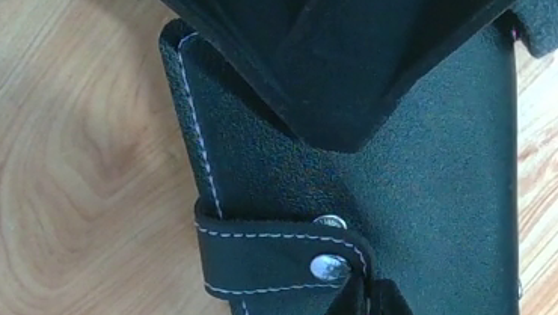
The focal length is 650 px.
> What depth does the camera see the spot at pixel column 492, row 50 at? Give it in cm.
14.0
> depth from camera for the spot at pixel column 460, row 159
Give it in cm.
14.4
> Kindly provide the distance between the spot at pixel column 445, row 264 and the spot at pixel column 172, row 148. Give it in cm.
7.0
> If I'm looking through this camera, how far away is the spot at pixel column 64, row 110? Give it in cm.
15.0
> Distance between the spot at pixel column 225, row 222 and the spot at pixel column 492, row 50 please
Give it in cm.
6.9
